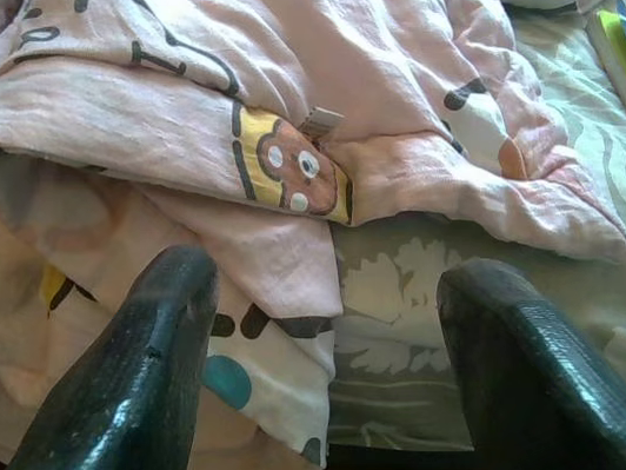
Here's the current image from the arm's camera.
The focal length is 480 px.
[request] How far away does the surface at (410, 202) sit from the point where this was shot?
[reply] 0.227 m.
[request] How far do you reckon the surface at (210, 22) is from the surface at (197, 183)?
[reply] 0.082 m.
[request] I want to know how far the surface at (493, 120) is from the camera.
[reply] 0.263 m.
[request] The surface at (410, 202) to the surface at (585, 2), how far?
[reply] 0.277 m.
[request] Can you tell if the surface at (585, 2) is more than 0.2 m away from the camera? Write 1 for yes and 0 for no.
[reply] 1
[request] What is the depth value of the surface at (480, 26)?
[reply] 0.307 m.
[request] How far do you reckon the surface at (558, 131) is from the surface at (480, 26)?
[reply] 0.087 m.
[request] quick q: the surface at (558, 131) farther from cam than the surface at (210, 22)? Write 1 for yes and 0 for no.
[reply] 1
